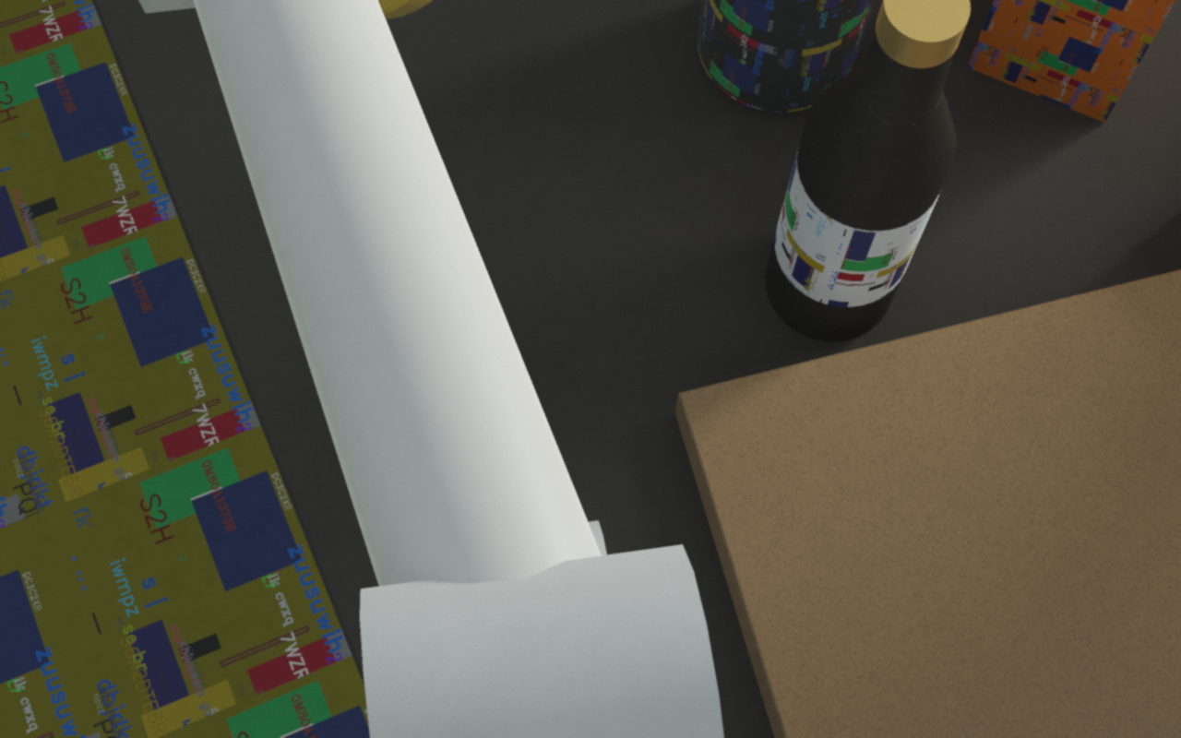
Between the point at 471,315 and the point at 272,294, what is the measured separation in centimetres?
42.7

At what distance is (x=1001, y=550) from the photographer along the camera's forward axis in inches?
29.94

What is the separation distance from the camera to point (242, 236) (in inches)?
32.91

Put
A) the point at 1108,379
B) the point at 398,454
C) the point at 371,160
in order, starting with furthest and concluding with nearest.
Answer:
the point at 1108,379 → the point at 371,160 → the point at 398,454

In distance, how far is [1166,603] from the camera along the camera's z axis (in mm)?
754

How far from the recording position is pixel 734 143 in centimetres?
86.0

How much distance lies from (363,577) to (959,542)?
0.256 meters

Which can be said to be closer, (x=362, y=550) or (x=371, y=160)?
(x=371, y=160)

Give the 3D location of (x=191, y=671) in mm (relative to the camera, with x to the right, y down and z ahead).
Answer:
(-331, 251, 1487)

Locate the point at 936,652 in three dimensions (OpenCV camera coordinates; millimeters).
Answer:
(144, 118, 743)

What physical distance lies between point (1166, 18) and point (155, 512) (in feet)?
3.179

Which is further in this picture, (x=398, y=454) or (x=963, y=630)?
(x=963, y=630)

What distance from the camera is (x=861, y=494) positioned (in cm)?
76.8

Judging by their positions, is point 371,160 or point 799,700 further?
point 799,700

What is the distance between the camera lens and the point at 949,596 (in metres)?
0.753

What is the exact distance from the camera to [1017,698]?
73.7 centimetres

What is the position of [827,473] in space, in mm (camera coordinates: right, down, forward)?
(102, 45, 771)

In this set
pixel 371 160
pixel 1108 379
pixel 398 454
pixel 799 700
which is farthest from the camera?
pixel 1108 379

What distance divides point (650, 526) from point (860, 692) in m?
0.118

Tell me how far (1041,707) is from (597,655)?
43.2 centimetres

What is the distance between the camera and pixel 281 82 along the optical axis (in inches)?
18.01

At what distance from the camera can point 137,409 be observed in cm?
157.1

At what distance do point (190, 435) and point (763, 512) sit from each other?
90.4 cm
